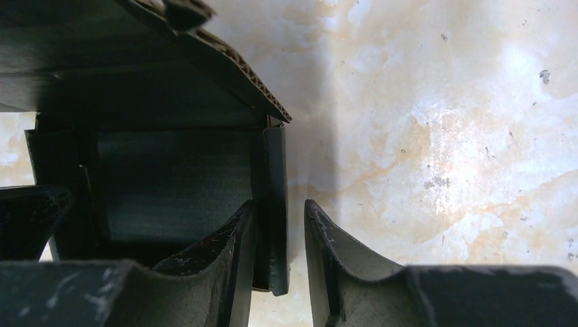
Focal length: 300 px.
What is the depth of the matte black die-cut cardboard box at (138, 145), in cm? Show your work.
Actual span ≈ 13.2 cm
Edges: (28, 144), (284, 148)
Span in the image = √((284 - 28)² + (148 - 144)²) = 256 px
Depth = focal length × actual span / span in the image = 300 × 13.2 / 256 = 15.5 cm
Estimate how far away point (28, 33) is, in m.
0.075
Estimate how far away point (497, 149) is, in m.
0.132
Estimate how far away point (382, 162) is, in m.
0.143
